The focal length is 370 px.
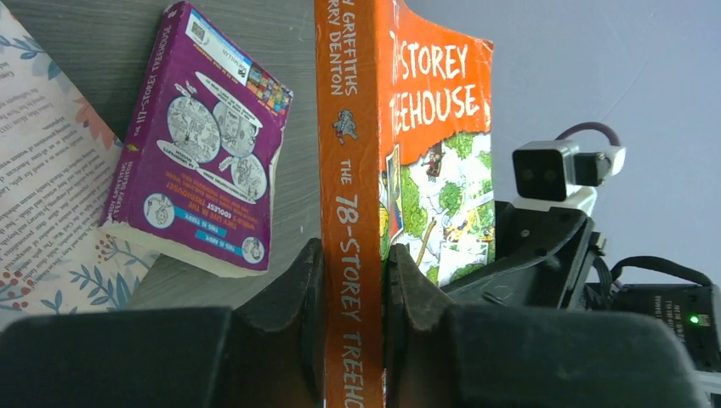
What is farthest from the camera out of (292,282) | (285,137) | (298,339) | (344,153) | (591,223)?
(285,137)

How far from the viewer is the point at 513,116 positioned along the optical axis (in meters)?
0.634

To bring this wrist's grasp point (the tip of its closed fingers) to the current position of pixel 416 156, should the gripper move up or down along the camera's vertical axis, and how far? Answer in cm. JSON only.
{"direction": "up", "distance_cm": 4.1}

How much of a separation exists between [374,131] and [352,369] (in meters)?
0.080

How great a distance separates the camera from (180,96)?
0.888ft

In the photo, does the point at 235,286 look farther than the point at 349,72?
Yes

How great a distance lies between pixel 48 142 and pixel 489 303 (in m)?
0.265

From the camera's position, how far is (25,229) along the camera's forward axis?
18.4 centimetres

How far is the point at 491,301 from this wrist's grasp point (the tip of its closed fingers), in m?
0.104

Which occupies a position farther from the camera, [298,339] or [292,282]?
[292,282]

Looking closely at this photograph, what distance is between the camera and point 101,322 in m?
0.033

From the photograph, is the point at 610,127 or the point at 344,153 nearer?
the point at 344,153

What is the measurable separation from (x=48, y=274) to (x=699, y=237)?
77.0 cm

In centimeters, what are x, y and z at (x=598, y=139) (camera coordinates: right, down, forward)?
(38.0, -10.6, 57.9)

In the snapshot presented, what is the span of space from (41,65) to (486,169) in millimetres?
266

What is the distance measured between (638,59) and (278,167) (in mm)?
541

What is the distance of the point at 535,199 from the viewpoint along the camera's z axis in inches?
11.27

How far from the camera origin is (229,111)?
0.313 m

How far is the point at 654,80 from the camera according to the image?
0.530m

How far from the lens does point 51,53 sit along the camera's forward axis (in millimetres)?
239

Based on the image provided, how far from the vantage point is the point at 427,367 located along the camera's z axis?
52mm

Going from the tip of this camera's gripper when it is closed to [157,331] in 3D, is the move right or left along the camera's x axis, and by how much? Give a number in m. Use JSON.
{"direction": "left", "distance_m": 0.016}

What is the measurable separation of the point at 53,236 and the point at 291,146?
0.263 metres

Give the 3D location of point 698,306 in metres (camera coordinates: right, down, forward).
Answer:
(0.210, 0.062, 0.226)

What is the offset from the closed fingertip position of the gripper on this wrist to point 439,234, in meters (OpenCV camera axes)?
(0.043, -0.004, 0.039)

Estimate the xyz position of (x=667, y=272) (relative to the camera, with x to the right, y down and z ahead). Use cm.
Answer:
(21.0, 4.5, 24.8)

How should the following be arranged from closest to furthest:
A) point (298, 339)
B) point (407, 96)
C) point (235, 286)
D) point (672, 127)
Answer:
1. point (298, 339)
2. point (407, 96)
3. point (235, 286)
4. point (672, 127)
